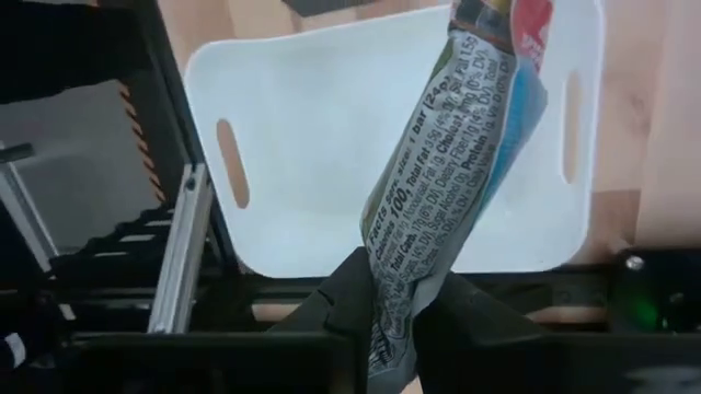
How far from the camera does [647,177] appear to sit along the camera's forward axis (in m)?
0.234

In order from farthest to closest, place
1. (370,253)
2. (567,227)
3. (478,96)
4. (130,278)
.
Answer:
1. (130,278)
2. (567,227)
3. (370,253)
4. (478,96)

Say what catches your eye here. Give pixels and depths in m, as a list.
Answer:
- bar (460, 164): 0.066 m

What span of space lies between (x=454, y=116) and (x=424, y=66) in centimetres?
18.5

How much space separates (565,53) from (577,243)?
114 millimetres

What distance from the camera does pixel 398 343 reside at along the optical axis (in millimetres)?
79

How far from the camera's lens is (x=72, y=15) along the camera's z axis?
268 mm

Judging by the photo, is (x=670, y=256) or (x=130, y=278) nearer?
(x=670, y=256)

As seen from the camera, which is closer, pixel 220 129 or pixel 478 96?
pixel 478 96

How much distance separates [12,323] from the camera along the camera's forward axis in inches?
13.72

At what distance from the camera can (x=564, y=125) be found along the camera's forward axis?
232mm

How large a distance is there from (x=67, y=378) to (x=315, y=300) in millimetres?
41

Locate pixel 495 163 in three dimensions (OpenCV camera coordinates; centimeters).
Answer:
(2.7, -0.7, 6.6)

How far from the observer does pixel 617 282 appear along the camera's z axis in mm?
242

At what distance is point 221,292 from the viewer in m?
0.308

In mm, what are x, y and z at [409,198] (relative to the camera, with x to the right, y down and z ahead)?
(12, 0, 73)

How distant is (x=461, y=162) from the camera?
0.066 metres

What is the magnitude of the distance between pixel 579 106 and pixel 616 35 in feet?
0.140
